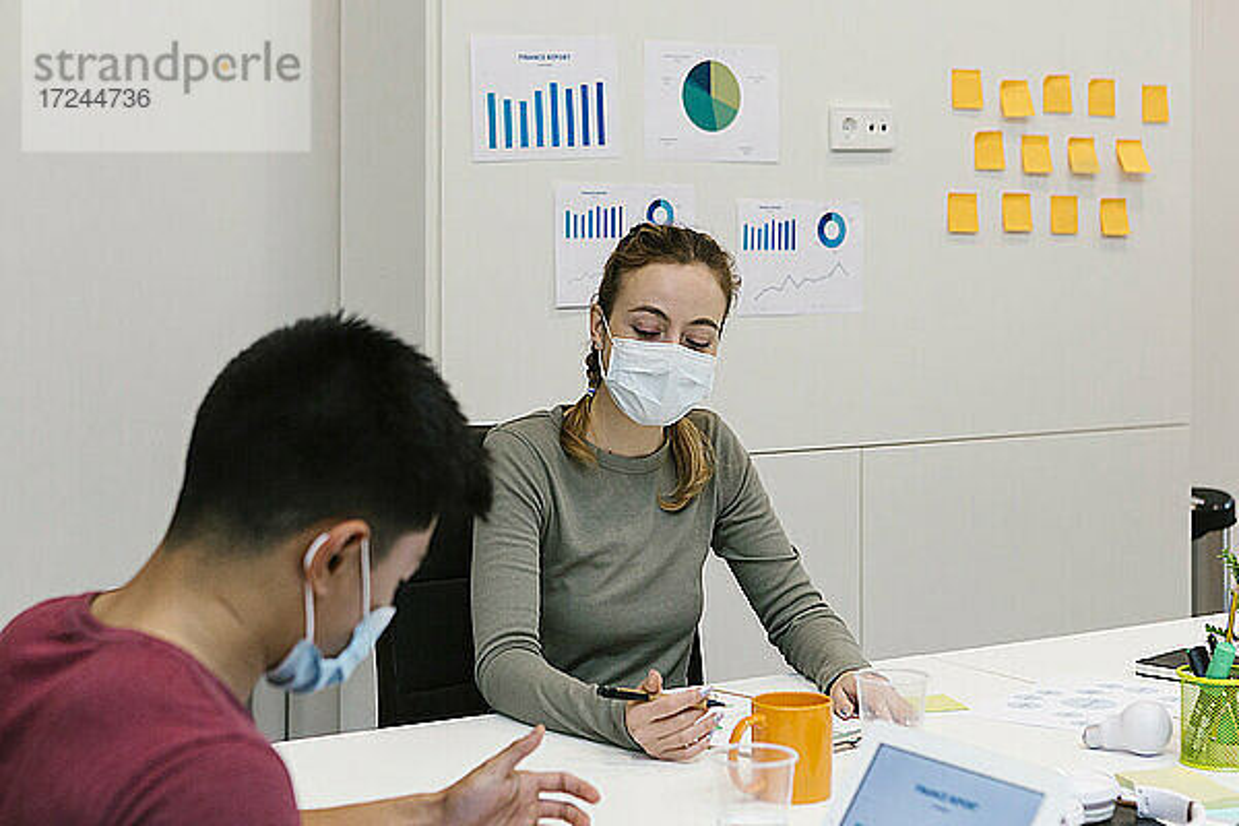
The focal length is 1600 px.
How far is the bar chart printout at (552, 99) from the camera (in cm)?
302.3
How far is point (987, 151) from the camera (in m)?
3.52
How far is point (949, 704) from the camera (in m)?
2.04
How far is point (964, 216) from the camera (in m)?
3.50
